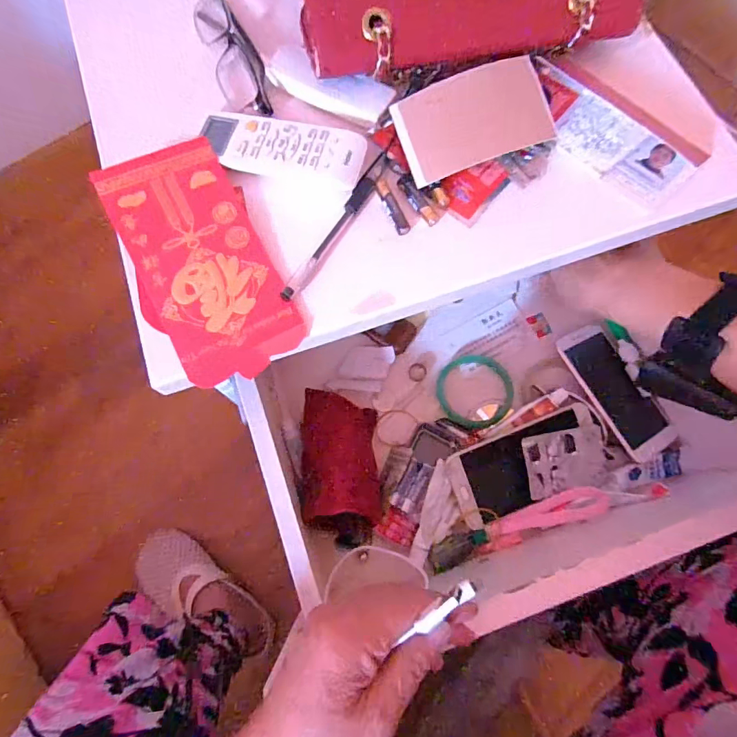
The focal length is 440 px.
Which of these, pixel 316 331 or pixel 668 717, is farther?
pixel 668 717

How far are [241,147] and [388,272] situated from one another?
0.14m

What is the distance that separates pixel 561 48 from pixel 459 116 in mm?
107

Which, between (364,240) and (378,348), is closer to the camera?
(364,240)

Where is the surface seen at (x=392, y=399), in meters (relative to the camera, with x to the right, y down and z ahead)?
(0.025, 0.031, 0.449)

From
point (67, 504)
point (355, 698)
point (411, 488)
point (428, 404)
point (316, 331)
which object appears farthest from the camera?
point (67, 504)

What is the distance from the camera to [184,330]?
29.7 centimetres

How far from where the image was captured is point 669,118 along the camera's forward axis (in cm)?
36.6

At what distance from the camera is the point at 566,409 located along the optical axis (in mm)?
427

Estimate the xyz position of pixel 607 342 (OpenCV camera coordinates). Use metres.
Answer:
(0.246, -0.027, 0.459)

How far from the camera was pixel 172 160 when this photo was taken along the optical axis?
1.037ft

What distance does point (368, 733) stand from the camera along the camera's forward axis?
0.21 m

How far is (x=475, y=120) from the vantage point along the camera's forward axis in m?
0.33

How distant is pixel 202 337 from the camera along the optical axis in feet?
0.97

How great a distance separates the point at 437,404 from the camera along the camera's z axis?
449 millimetres

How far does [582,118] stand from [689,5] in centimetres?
73.2

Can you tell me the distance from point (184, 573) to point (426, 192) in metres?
0.62

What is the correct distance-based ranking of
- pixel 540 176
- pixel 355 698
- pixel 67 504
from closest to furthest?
pixel 355 698, pixel 540 176, pixel 67 504

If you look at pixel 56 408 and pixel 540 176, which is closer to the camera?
pixel 540 176

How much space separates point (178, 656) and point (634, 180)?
583 mm

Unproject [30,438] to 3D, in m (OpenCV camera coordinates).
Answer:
(-0.459, 0.095, 0.600)

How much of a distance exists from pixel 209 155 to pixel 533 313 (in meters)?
0.35

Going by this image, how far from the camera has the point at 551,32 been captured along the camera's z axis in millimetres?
349
